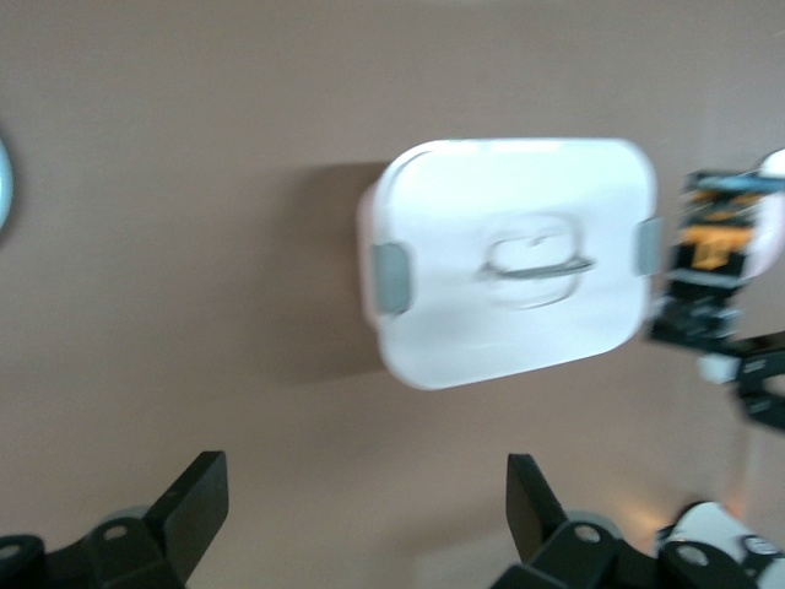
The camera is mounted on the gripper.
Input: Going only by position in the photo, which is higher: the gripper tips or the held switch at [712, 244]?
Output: the held switch at [712, 244]
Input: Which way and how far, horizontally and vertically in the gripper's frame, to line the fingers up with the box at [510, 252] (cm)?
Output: 12.3 cm right; 8.2 cm up
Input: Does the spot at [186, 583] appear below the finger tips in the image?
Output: yes
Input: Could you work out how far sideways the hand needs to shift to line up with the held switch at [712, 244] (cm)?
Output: 15.2 cm right
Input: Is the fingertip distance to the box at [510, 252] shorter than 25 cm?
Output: no
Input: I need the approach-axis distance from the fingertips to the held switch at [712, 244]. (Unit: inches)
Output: approx. 2.2 in
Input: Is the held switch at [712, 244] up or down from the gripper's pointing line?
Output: up
